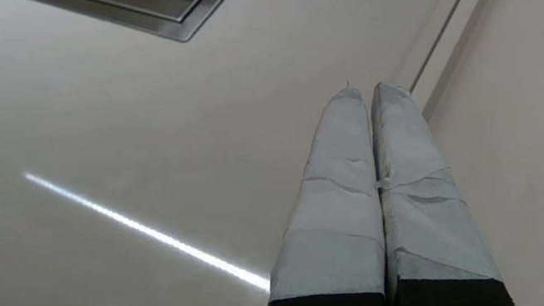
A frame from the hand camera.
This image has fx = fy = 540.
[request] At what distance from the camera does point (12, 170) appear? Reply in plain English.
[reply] Looking through the camera, point (12, 170) is about 0.479 m away.
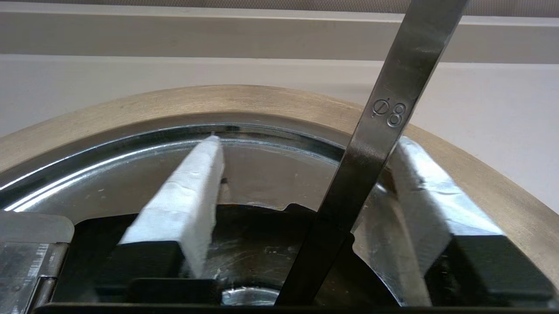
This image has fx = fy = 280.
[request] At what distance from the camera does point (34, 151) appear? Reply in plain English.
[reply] Looking through the camera, point (34, 151) is about 0.122 m away.
